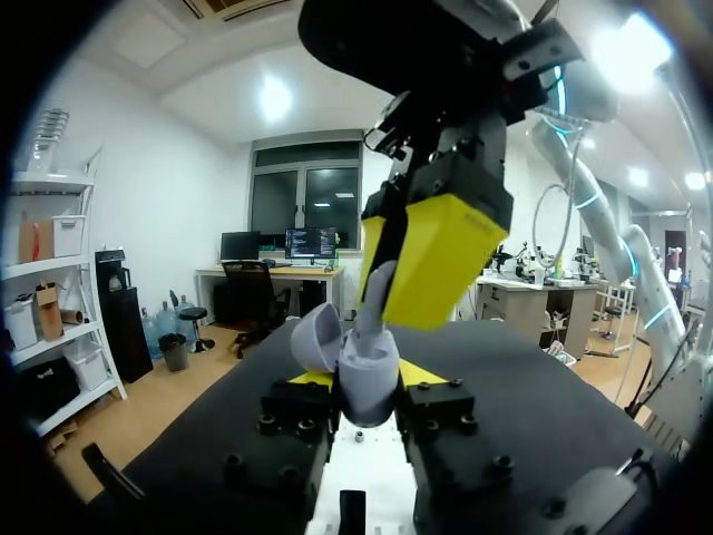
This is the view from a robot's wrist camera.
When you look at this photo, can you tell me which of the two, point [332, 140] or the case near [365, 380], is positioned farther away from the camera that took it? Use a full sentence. Of point [332, 140] and the case near [365, 380], the one with the larger depth is point [332, 140].
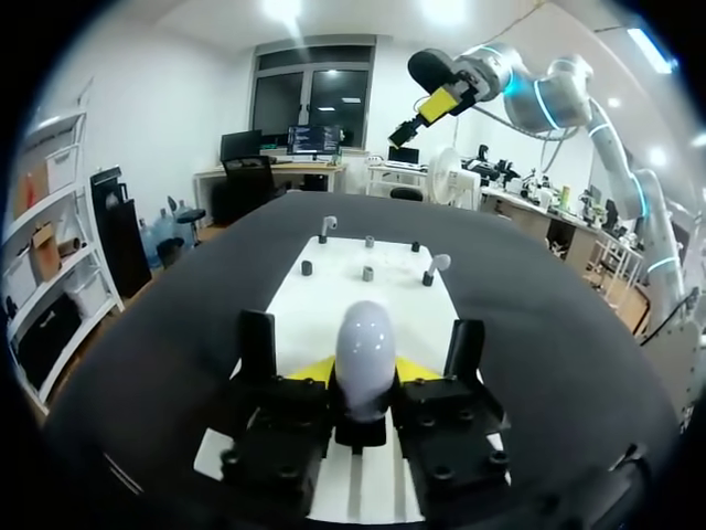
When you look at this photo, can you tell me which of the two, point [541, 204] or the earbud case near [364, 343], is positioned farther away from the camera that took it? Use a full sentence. Of point [541, 204] and the earbud case near [364, 343], the one with the larger depth is point [541, 204].
